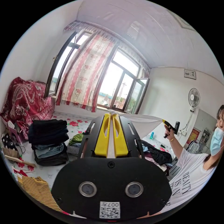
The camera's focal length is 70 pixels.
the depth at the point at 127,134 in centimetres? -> 8.1 cm.
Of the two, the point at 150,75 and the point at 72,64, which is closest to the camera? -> The point at 72,64.
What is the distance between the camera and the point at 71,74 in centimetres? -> 118.5 cm.
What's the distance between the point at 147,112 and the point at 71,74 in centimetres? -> 247.2 cm.
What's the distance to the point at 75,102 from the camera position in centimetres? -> 144.8 cm.
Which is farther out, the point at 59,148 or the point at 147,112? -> The point at 147,112.
